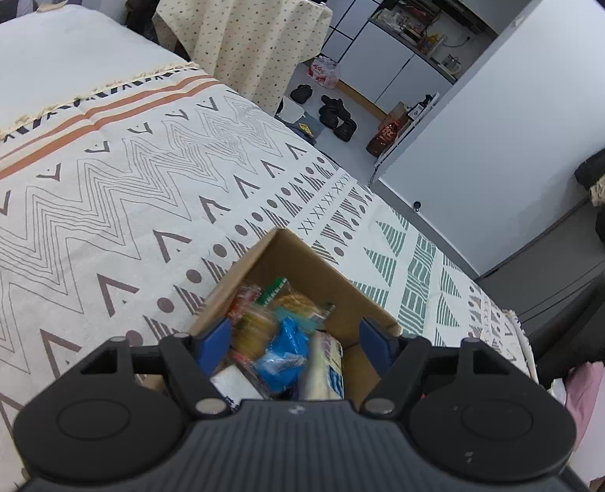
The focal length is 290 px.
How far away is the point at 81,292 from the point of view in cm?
20.8

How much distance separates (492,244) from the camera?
4.690 feet

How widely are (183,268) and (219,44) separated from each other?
60.4cm

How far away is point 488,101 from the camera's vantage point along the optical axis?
3.358ft

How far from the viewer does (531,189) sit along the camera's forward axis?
1.15 m

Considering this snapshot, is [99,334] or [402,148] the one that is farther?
[402,148]

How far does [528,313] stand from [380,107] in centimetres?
206.6

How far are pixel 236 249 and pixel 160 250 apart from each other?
92 mm

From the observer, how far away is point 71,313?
19.3cm

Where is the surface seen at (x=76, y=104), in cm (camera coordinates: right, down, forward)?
(-36.7, -23.5, 31.9)

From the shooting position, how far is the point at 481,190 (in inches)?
50.98

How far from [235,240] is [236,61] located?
58.3cm

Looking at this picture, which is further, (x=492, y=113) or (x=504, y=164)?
(x=504, y=164)

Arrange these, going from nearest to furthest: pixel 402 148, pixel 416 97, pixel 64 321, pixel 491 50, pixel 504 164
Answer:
pixel 64 321
pixel 491 50
pixel 504 164
pixel 402 148
pixel 416 97

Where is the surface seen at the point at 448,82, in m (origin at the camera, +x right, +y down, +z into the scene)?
(1.255, -1.404, 1.940)

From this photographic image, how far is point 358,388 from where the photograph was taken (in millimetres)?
238

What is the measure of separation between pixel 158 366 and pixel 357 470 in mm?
74

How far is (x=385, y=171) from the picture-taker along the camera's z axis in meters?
1.50

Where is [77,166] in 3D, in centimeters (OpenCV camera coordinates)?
(-28.7, -10.4, 27.5)

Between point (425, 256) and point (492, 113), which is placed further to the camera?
point (492, 113)

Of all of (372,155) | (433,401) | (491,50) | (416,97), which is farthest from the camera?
(416,97)

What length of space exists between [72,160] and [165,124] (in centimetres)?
17.1

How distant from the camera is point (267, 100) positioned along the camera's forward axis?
0.79 metres
